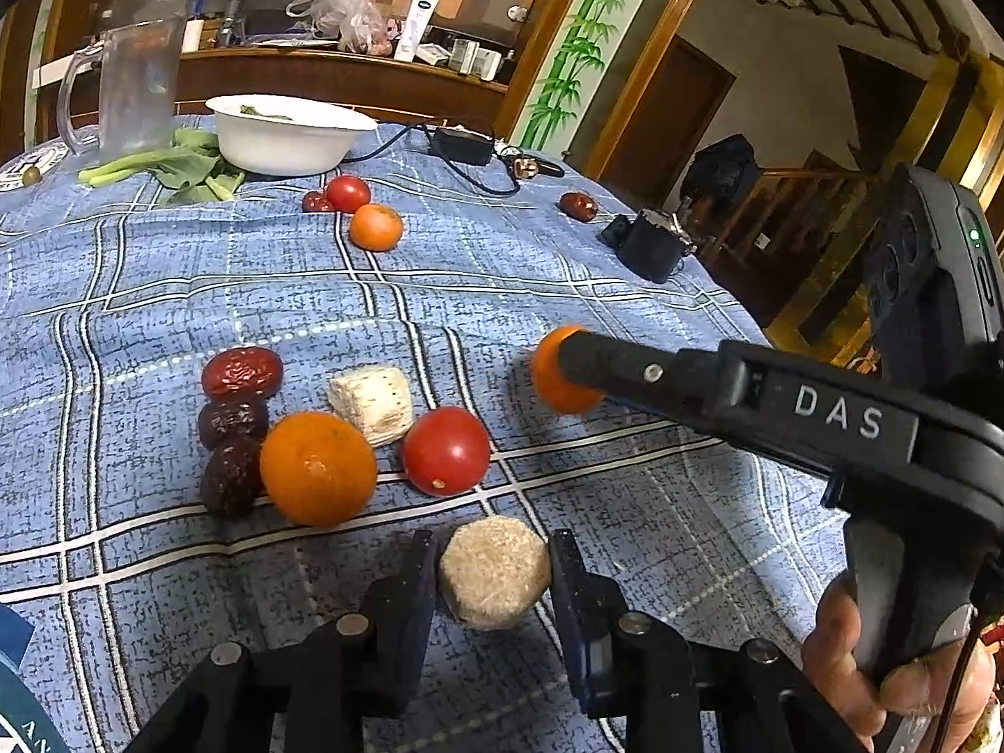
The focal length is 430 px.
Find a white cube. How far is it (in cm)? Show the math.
Pixel: (372, 403)
Opposite edges: (363, 366), (382, 445)
Size in the image = √((382 − 363)² + (445 − 366)²) = 81 px
Actual size ≈ 2.8 cm
Depth = focal length × actual size ÷ size in the image = 430 × 2.8 ÷ 81 = 14.9 cm
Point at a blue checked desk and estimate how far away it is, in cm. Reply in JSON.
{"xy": [635, 289], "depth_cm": 32.1}
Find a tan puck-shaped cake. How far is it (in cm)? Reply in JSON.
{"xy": [494, 579], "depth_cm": 10.6}
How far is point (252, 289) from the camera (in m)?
0.176
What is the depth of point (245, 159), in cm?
23.6
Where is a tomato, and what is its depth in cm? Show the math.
Pixel: (445, 450)
Opposite edges: (403, 468), (488, 435)
Size in the image = √((488 − 403)² + (468 − 435)²) = 91 px
Actual size ≈ 3.0 cm
Depth = focal length × actual size ÷ size in the image = 430 × 3.0 ÷ 91 = 14.2 cm
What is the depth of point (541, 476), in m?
0.172
